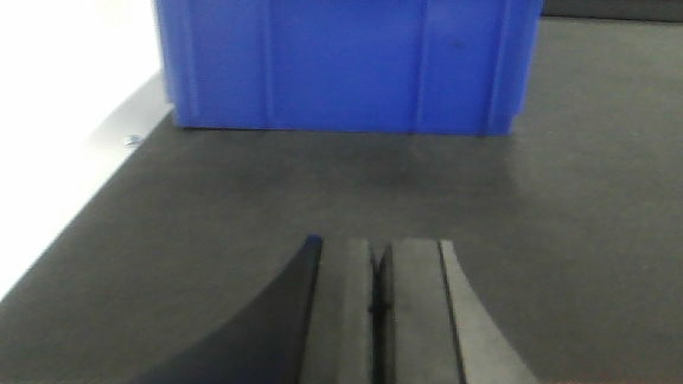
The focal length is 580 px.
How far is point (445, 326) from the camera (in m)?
0.09
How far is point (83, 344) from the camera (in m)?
0.29
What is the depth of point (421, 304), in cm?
9.7
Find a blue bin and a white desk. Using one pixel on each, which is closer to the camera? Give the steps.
Blue bin: at (345, 26), depth: about 49.2 cm
White desk: at (59, 96), depth: about 63.7 cm
Depths: 49.2 < 63.7
Closer: blue bin
